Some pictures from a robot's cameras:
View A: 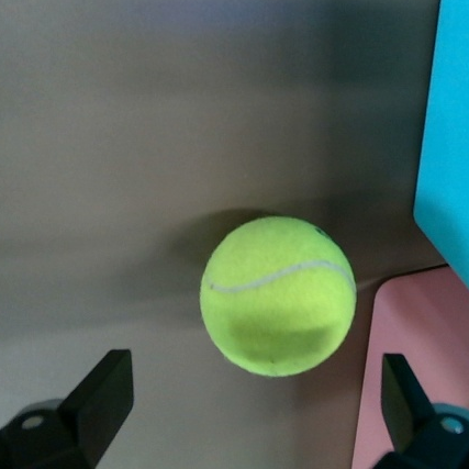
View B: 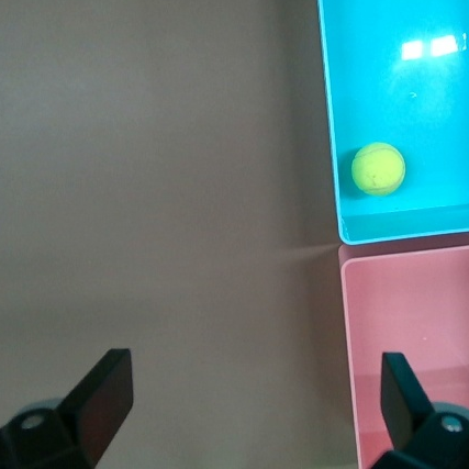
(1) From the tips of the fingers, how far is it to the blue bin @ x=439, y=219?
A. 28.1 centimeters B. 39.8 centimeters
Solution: B.
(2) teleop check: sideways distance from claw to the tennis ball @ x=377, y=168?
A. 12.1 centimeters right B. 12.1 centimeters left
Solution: A.
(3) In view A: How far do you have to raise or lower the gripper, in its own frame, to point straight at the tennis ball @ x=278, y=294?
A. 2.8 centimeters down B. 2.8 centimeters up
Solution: B.
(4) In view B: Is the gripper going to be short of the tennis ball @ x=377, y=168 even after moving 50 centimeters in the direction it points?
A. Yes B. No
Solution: B.
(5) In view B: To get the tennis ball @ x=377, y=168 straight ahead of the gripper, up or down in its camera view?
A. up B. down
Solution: A.
